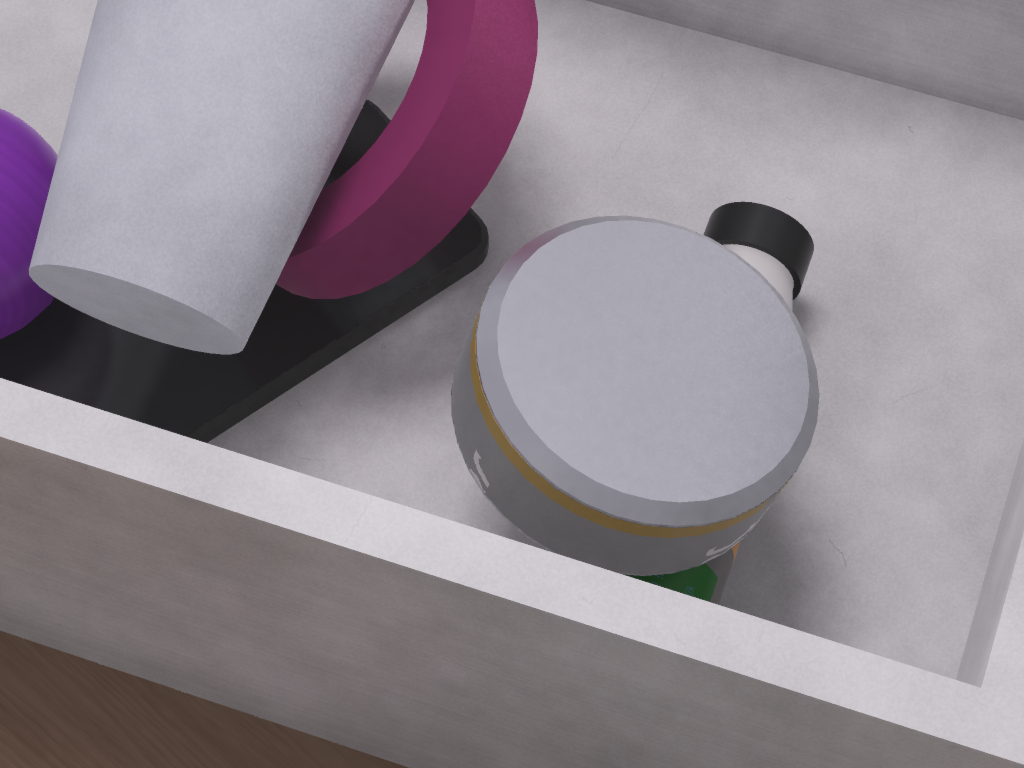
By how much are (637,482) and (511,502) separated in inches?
1.31

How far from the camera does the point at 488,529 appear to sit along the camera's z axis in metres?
0.64

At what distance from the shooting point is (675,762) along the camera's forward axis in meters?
0.54

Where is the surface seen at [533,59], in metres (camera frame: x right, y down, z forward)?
(0.006, -0.083, 0.616)

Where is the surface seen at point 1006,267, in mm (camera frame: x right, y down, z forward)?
(140, -33, 679)

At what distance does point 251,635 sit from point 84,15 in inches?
9.51

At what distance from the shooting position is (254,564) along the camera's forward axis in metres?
0.53

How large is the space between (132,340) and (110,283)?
87 millimetres

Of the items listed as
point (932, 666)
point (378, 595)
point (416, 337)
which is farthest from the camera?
point (416, 337)

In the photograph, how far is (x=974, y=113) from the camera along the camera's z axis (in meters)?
0.71

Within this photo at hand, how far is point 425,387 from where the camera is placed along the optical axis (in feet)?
2.17

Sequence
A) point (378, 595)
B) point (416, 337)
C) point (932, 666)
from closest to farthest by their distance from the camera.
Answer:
point (378, 595), point (932, 666), point (416, 337)

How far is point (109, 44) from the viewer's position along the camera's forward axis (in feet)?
1.91

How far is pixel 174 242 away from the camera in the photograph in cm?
56.7

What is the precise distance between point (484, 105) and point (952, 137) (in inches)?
6.61

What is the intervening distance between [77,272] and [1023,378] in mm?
261

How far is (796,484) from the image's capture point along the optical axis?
2.115 ft

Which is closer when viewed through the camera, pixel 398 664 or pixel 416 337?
pixel 398 664

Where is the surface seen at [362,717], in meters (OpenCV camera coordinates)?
(-0.037, 0.082, 0.589)

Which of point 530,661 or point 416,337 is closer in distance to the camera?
point 530,661

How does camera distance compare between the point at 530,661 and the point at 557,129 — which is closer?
the point at 530,661

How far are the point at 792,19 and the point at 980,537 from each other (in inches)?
6.56

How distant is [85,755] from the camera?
61.0 cm
